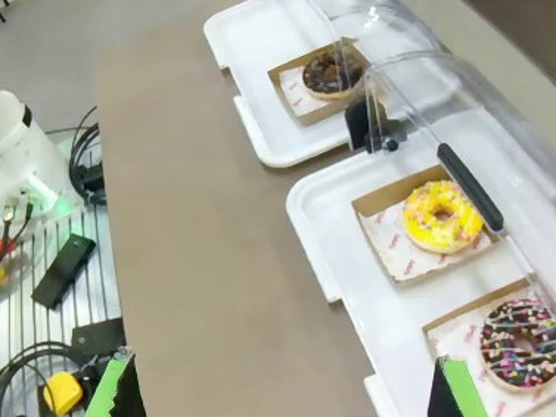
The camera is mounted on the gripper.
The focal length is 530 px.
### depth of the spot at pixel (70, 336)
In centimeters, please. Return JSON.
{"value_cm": 84.3}

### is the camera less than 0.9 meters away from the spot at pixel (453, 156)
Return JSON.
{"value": true}

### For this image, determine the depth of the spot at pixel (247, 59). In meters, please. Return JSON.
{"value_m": 0.915}

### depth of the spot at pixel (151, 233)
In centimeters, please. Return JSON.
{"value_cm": 73.7}

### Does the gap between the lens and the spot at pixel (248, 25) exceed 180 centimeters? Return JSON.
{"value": false}

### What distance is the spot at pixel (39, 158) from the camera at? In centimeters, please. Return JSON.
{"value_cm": 97.7}

